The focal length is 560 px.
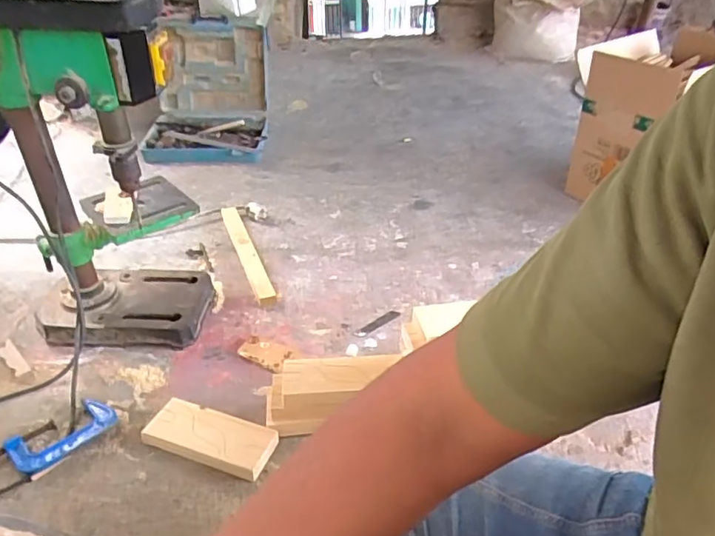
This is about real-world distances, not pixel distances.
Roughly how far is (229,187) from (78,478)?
834mm

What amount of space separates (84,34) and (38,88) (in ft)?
0.370

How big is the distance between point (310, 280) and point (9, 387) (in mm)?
537

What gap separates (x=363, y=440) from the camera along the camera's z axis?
34.4cm

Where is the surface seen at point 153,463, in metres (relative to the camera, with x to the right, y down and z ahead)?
(-0.284, 0.273, 0.762)

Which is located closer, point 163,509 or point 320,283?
point 163,509

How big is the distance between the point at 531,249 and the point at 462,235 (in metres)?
0.147

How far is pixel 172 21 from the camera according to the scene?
1744 millimetres

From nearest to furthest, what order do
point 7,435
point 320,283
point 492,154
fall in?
point 7,435 → point 320,283 → point 492,154

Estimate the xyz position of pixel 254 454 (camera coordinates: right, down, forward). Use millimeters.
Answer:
(-139, 254, 743)

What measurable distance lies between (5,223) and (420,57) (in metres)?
1.459

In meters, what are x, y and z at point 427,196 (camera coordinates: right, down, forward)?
(0.167, -0.169, 1.349)

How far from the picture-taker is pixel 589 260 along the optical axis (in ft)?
0.878

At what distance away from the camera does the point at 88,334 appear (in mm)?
942

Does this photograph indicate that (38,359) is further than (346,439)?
Yes

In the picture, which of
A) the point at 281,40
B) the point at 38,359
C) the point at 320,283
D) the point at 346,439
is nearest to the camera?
the point at 346,439

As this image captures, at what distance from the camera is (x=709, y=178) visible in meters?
0.223

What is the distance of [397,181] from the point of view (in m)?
1.401

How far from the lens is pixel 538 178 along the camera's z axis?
4.562ft

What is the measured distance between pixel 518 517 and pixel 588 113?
3.120 feet

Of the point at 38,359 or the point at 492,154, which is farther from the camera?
the point at 492,154

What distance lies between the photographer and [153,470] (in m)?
0.754

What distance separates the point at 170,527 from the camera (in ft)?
2.242
